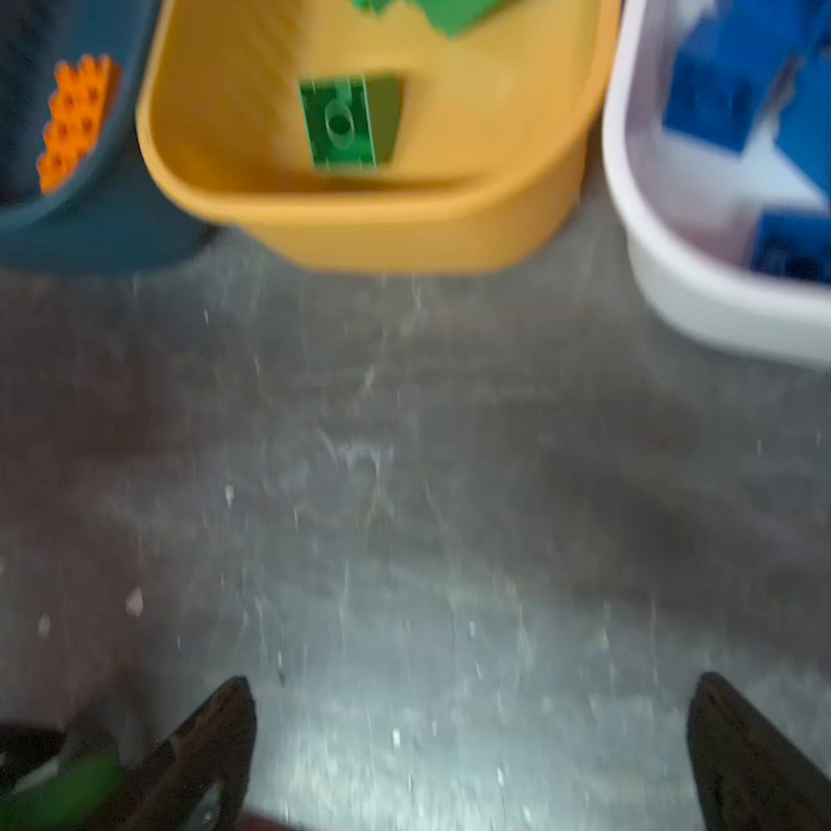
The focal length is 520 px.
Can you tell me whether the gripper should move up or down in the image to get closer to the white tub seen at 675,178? up
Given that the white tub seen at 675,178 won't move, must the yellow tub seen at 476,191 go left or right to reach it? right
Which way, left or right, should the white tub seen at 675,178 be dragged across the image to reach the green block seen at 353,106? left
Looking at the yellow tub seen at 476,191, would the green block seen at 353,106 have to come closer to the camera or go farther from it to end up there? closer
